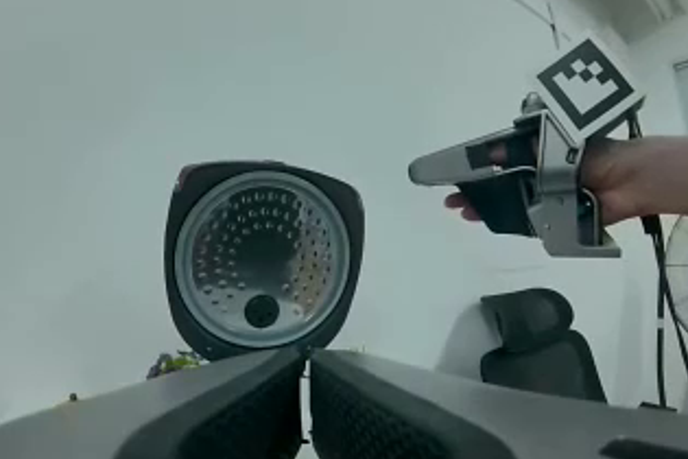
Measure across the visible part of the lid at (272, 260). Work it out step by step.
Real size: about 26.2 cm
Endpoints: (164, 260), (361, 260)
Apparent size = 361 - 164 = 197 px
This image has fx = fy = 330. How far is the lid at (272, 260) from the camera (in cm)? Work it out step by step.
Distance = focal length * real size / apparent size = 330 * 26.2 / 197 = 43.9 cm
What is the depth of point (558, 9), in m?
1.36
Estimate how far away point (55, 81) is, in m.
0.55
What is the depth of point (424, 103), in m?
0.87
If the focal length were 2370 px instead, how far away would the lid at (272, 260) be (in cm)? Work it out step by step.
Distance = focal length * real size / apparent size = 2370 * 26.2 / 197 = 315.2 cm
